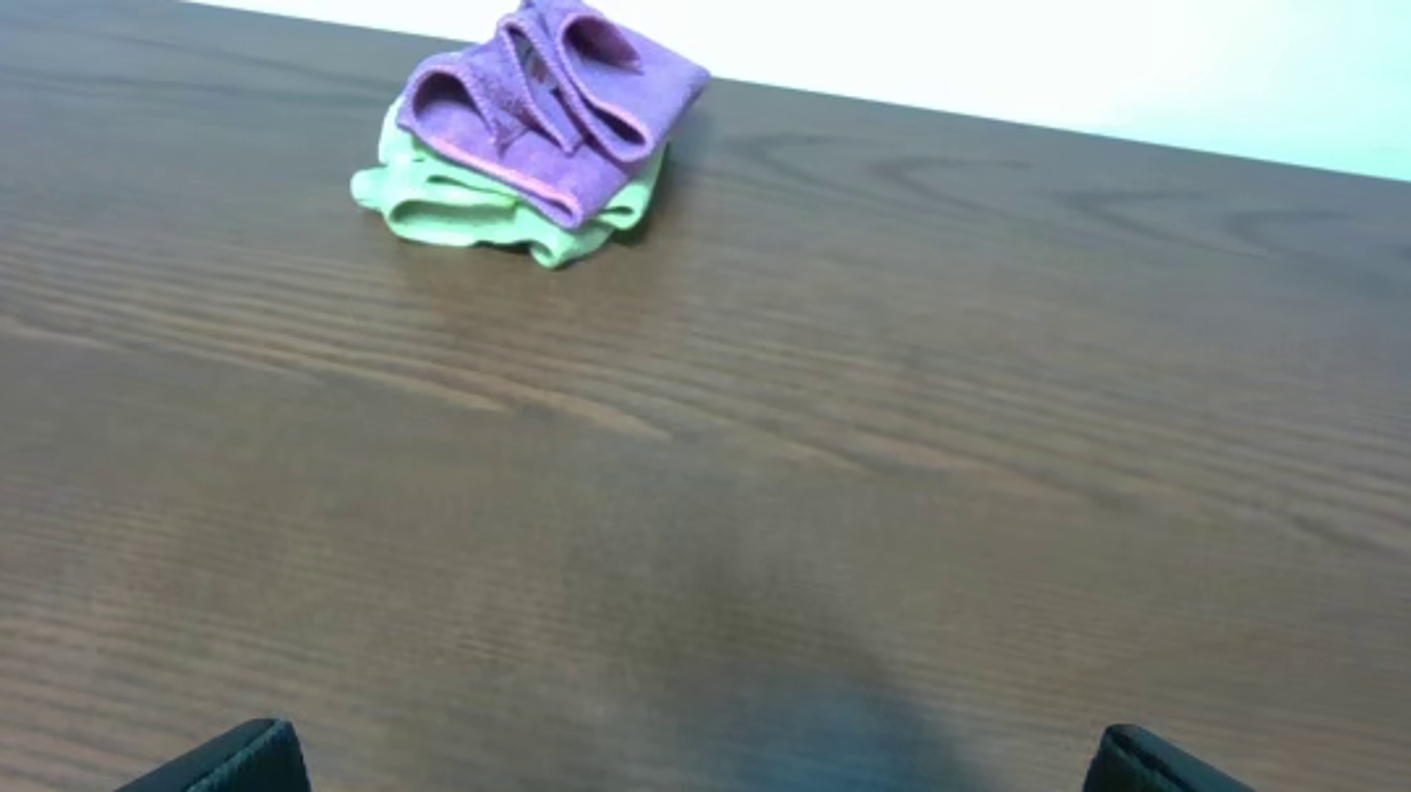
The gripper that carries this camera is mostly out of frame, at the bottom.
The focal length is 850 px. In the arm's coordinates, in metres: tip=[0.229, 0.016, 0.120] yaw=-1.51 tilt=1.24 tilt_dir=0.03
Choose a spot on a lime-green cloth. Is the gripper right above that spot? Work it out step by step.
Lime-green cloth: pixel (448, 207)
Going straight down, the gripper lands: below the picture
Offset right in the picture ≈ -0.098 m
Offset up in the picture ≈ 0.304 m
Picture right, in the arm's axes = (cos(yaw), sin(yaw)) = (cos(-1.51), sin(-1.51)) = (0.061, -0.998)
Picture up, in the arm's axes = (-sin(yaw), cos(yaw)) = (0.998, 0.061)
Move = offset right * picture right + offset up * picture up = -0.098 * (0.061, -0.998) + 0.304 * (0.998, 0.061) = (0.297, 0.116) m
Goal = tip + move = (0.229, 0.016) + (0.297, 0.116) = (0.526, 0.132) m
Distance to move = sqrt(0.297^2 + 0.116^2) = 0.319 m
Lined up (within 0.02 m)? 0.319 >= 0.02, so no
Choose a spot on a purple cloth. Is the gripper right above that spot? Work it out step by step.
Purple cloth: pixel (552, 105)
Going straight down, the gripper lands: below the picture
Offset right in the picture ≈ -0.053 m
Offset up in the picture ≈ 0.323 m
Picture right, in the arm's axes = (cos(yaw), sin(yaw)) = (cos(-1.51), sin(-1.51)) = (0.061, -0.998)
Picture up, in the arm's axes = (-sin(yaw), cos(yaw)) = (0.998, 0.061)
Move = offset right * picture right + offset up * picture up = -0.053 * (0.061, -0.998) + 0.323 * (0.998, 0.061) = (0.319, 0.073) m
Goal = tip + move = (0.229, 0.016) + (0.319, 0.073) = (0.548, 0.089) m
Distance to move = sqrt(0.319^2 + 0.073^2) = 0.327 m
Lined up (within 0.02 m)? 0.327 >= 0.02, so no
